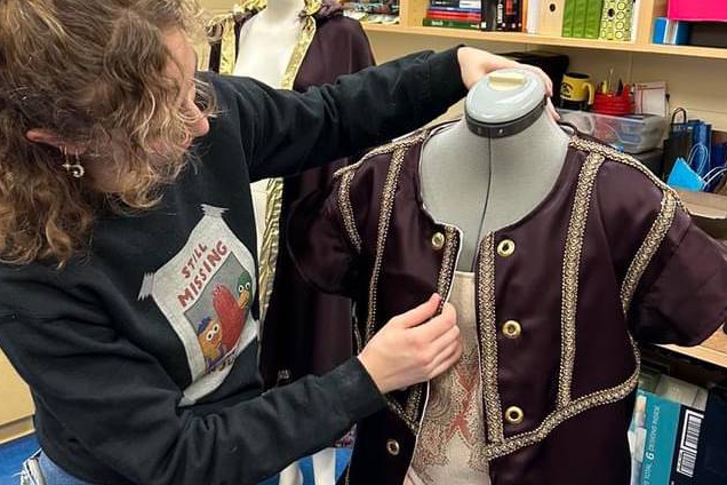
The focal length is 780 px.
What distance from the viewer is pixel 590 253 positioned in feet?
2.81

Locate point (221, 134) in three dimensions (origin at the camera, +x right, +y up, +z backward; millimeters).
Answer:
(-182, 139, -1000)

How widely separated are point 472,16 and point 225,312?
147 cm

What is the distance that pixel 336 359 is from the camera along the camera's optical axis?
6.22ft

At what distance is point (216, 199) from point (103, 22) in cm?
31

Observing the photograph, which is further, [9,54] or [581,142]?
[581,142]

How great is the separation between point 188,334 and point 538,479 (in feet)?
1.46

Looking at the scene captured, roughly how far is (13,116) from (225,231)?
0.32 m

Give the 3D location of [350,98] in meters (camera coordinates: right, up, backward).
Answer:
(-0.02, 0.21, -1.13)

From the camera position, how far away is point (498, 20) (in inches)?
84.4

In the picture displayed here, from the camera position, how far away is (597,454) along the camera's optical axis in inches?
36.1

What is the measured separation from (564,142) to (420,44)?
184cm

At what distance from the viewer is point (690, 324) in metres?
0.87

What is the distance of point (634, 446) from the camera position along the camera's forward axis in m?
1.98

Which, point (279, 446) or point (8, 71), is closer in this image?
point (8, 71)

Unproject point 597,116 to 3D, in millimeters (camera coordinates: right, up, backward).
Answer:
(606, 328, -2039)

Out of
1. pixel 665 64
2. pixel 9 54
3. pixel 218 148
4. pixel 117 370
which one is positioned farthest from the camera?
pixel 665 64

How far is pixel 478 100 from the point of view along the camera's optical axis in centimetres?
87

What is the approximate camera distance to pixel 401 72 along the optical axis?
111 cm

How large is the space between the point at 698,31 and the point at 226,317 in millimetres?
1340

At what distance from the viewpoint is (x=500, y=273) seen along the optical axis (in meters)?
0.88

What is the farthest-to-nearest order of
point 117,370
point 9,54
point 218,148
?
1. point 218,148
2. point 117,370
3. point 9,54
